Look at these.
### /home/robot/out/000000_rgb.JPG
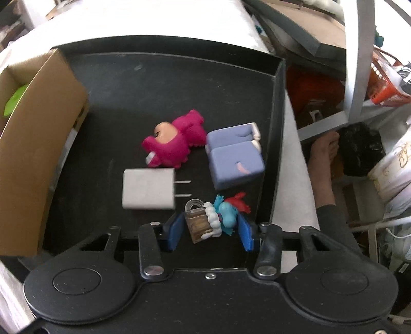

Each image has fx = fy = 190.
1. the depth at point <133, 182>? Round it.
approximately 15 cm
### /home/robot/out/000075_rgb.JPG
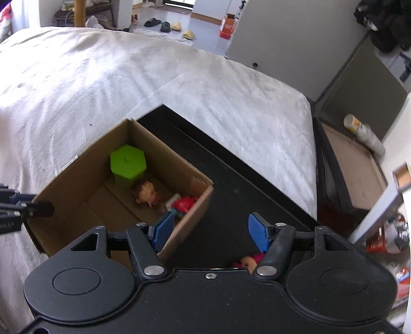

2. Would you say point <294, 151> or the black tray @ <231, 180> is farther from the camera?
point <294, 151>
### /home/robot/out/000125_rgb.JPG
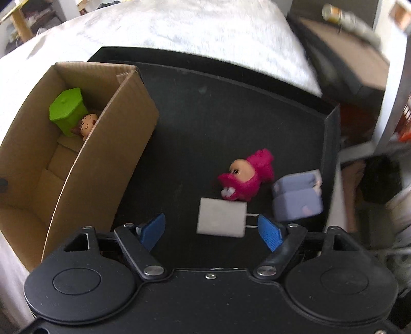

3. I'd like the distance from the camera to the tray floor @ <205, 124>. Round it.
approximately 23 cm
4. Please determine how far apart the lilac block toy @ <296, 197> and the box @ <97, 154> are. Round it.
approximately 19 cm
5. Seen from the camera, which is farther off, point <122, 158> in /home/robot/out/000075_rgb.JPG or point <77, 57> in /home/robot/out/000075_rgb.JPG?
point <77, 57> in /home/robot/out/000075_rgb.JPG
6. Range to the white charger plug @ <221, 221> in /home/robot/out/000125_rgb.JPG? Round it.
approximately 19 cm
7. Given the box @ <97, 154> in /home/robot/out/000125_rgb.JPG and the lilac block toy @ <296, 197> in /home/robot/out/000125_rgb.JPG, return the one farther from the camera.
the lilac block toy
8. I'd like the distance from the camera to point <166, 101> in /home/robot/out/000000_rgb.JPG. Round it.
approximately 20 cm
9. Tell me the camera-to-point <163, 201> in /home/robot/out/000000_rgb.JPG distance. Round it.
approximately 15 cm
